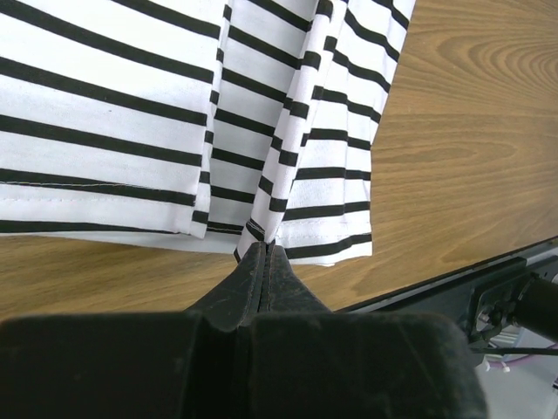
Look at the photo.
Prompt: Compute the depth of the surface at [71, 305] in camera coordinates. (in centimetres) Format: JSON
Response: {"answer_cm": 15.5}

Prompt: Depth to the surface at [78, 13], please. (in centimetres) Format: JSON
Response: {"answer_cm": 12.4}

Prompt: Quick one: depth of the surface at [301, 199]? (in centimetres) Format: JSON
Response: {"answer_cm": 19.1}

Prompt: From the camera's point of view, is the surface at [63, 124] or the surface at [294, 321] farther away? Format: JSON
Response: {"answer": "surface at [63, 124]"}

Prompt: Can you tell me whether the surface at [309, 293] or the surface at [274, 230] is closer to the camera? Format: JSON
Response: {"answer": "surface at [309, 293]"}

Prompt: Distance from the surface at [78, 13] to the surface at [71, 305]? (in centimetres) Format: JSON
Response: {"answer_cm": 12.2}

